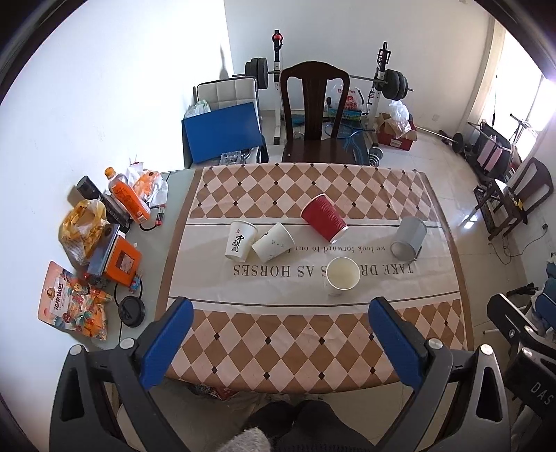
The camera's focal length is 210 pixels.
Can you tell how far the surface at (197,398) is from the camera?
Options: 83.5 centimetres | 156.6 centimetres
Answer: 83.5 centimetres
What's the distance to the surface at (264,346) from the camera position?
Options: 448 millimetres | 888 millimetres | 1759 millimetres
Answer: 448 millimetres
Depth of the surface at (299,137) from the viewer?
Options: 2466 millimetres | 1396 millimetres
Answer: 1396 millimetres
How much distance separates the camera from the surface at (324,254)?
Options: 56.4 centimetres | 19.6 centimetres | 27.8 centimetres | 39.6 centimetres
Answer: 56.4 centimetres
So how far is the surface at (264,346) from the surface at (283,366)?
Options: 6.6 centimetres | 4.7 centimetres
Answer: 6.6 centimetres
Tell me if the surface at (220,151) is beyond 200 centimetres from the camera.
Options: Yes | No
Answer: No
